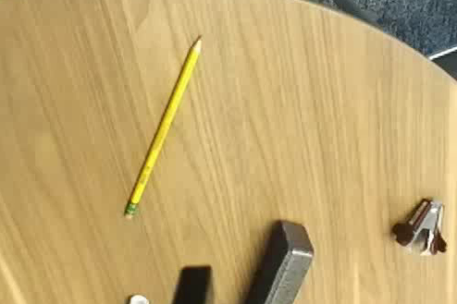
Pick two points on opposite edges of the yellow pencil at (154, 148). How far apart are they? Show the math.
Actual span ≈ 18.4 cm
Opposite edges: (127, 217), (200, 37)
Apparent span = √((200 − 127)² + (217 − 37)²) = 194 px
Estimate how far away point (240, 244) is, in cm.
68.9
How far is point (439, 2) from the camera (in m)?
1.34
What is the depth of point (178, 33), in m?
0.56
